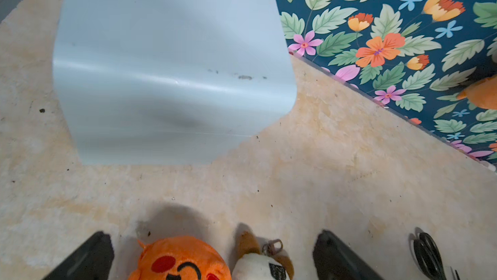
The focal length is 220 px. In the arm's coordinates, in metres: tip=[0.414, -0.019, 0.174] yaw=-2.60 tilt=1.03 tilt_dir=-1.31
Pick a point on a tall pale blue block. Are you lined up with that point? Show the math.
Tall pale blue block: at (170, 33)
Going straight down, the gripper lands at: (156, 244)
Error right in the picture ≈ -0.032 m (measured parallel to the ground, though from here the point appears right of the landing spot)
Error up in the picture ≈ 0.090 m
Picture right, in the arm's axes = (cos(yaw), sin(yaw)) = (cos(-2.60), sin(-2.60)) = (-0.857, -0.516)
Picture up, in the arm's axes = (-sin(yaw), cos(yaw)) = (0.516, -0.857)
Move = error right × picture right + error up × picture up = -0.032 × (-0.857, -0.516) + 0.090 × (0.516, -0.857) = (0.074, -0.061) m
Target = tip + move = (0.414, -0.019) + (0.074, -0.061) = (0.488, -0.080) m
Length of the move = √(0.074² + (-0.061)²) = 0.096 m
Lined up (within 0.02 m)? 0.096 ≥ 0.02, so no
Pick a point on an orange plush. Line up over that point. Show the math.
Orange plush: at (181, 278)
Going straight down, the gripper lands at: (156, 244)
Error right in the picture ≈ 0.017 m
Error up in the picture ≈ -0.022 m
Picture right, in the arm's axes = (cos(yaw), sin(yaw)) = (cos(-2.60), sin(-2.60)) = (-0.857, -0.516)
Picture up, in the arm's axes = (-sin(yaw), cos(yaw)) = (0.516, -0.857)
Move = error right × picture right + error up × picture up = 0.017 × (-0.857, -0.516) + (-0.022) × (0.516, -0.857) = (-0.026, 0.010) m
Target = tip + move = (0.414, -0.019) + (-0.026, 0.010) = (0.388, -0.009) m
Length of the move = √((-0.026)² + 0.010²) = 0.028 m
Lined up to begin with (within 0.02 m)? 0.028 ≥ 0.02, so no
